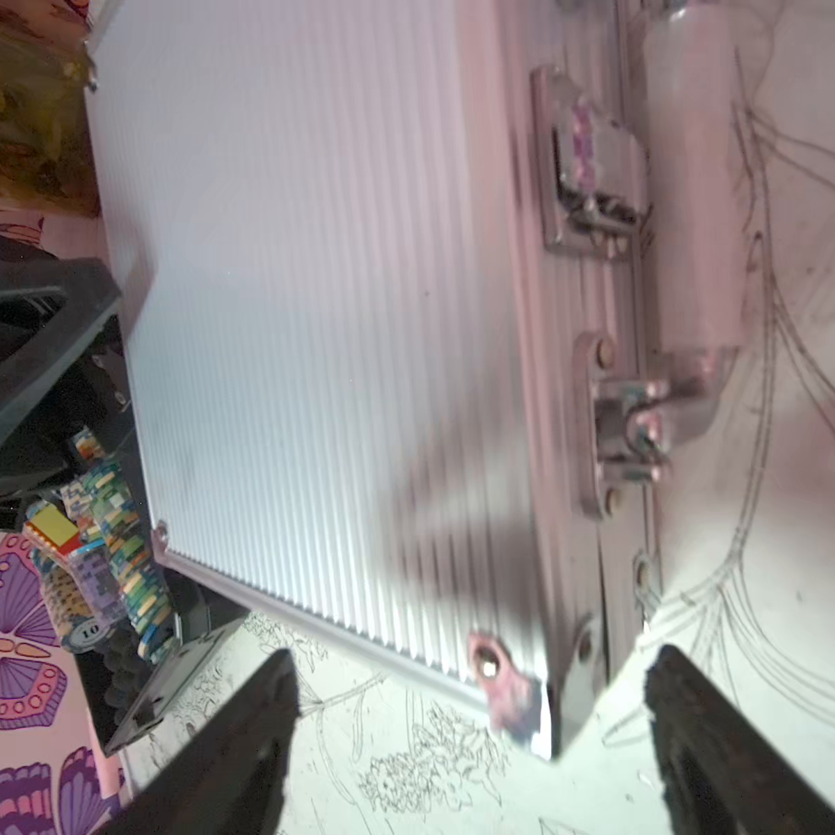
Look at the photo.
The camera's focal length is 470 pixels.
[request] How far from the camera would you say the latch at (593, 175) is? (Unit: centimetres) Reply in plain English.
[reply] In camera coordinates, the latch at (593, 175) has a depth of 8.5 centimetres.
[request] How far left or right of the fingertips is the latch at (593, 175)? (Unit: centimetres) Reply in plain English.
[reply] Measured sideways from the fingers, the position of the latch at (593, 175) is 2.1 centimetres to the right.
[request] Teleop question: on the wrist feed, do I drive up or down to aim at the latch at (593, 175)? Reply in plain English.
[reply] In image space, the end effector points at the latch at (593, 175) after moving up.
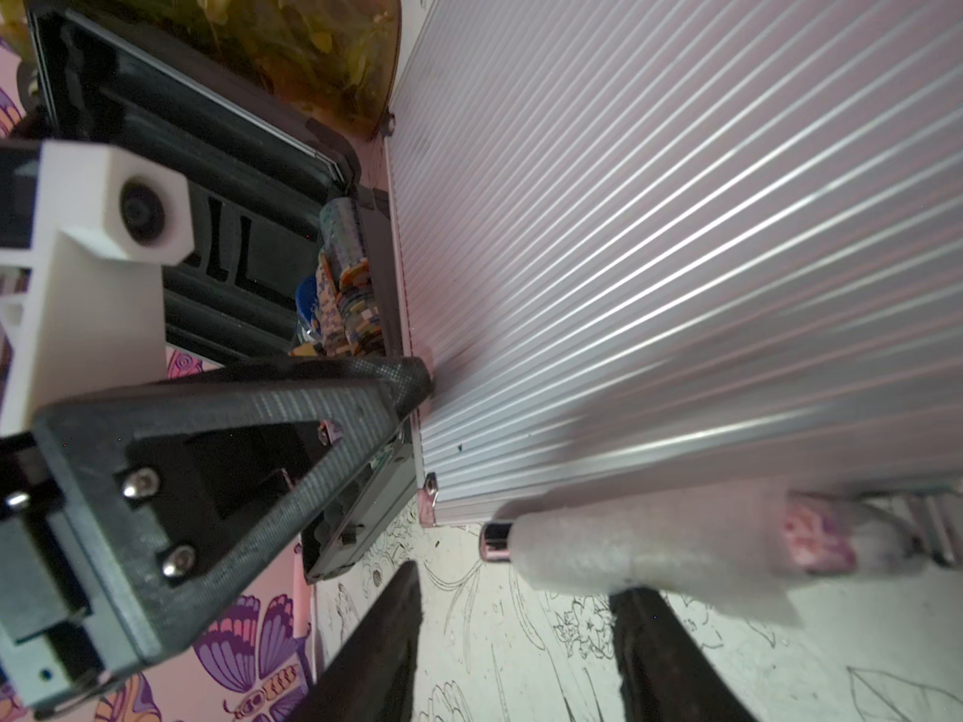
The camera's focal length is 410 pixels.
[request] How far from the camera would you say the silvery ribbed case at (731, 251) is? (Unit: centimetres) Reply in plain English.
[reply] In camera coordinates, the silvery ribbed case at (731, 251) has a depth of 7.3 centimetres.
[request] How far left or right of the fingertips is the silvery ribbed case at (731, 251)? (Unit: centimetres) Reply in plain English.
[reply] Measured sideways from the fingers, the position of the silvery ribbed case at (731, 251) is 3.8 centimetres to the right.
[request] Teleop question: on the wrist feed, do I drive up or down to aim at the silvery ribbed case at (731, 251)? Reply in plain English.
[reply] In image space, the end effector points at the silvery ribbed case at (731, 251) after moving up.
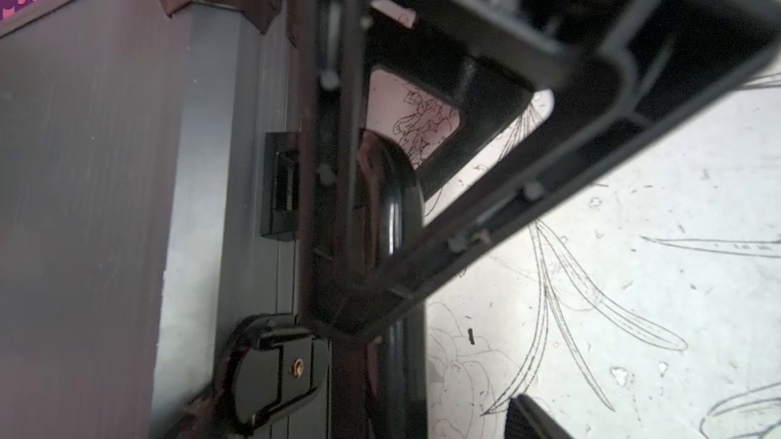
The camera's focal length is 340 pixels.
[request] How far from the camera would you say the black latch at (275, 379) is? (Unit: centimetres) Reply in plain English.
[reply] In camera coordinates, the black latch at (275, 379) has a depth of 10.5 centimetres.
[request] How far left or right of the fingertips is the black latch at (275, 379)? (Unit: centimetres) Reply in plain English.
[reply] Measured sideways from the fingers, the position of the black latch at (275, 379) is 2.8 centimetres to the left.
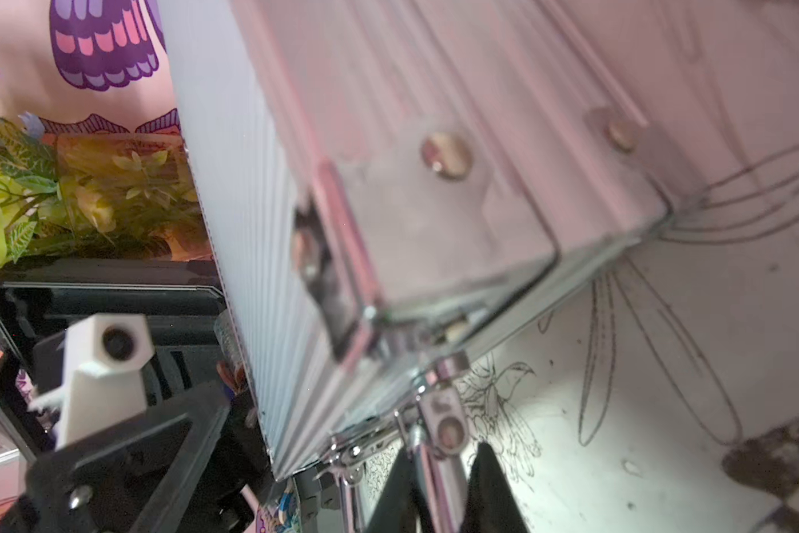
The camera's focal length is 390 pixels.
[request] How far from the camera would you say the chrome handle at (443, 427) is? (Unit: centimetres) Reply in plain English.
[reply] In camera coordinates, the chrome handle at (443, 427) has a depth of 7.0 centimetres.
